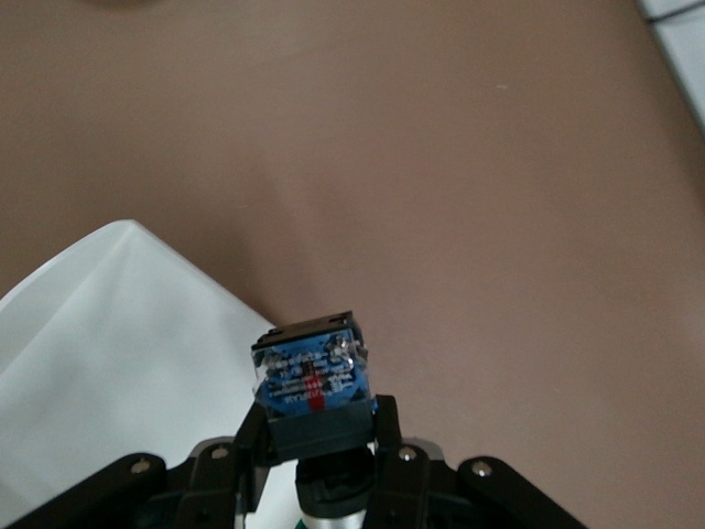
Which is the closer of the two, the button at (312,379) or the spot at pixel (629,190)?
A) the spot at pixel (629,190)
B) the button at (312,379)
B
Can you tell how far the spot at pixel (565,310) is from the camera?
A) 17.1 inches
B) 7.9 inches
A
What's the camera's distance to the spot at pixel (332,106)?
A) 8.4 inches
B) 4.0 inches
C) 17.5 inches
C
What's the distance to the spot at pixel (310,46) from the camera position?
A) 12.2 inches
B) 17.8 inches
B
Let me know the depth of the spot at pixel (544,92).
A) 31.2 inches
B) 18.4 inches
B
